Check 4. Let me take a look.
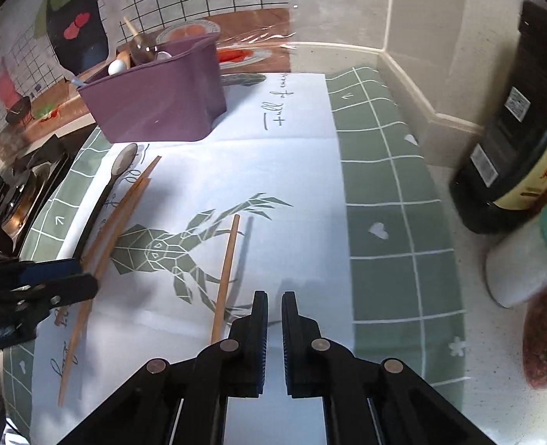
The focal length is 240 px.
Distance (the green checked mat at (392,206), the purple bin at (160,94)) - 24.1 centimeters.
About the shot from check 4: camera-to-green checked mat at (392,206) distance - 17.6 centimeters.
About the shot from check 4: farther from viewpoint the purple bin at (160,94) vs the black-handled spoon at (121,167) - The black-handled spoon.
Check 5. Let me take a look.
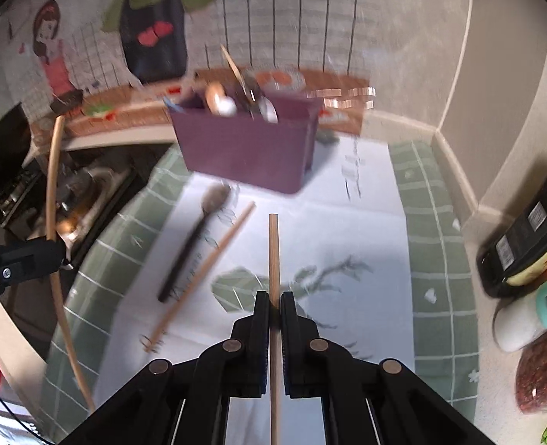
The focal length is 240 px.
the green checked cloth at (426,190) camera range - 28.8 centimeters.
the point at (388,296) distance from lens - 21.3 centimeters.
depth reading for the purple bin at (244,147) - 26.7 centimeters.
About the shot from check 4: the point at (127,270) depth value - 16.9 centimeters.
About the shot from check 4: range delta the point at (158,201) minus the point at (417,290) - 6.9 centimeters.
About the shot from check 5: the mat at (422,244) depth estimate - 24.4 centimeters.
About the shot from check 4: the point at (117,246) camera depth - 18.3 centimeters.
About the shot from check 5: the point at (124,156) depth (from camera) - 32.0 centimeters.
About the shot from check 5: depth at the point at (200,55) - 33.8 centimeters.
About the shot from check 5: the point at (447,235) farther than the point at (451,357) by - 8.4 centimeters.
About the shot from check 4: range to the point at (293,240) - 17.3 centimeters.
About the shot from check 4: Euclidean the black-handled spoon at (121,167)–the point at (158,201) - 8.7 centimeters.
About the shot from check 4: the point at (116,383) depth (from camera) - 11.6 centimeters.
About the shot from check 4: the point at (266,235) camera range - 17.7 centimeters.
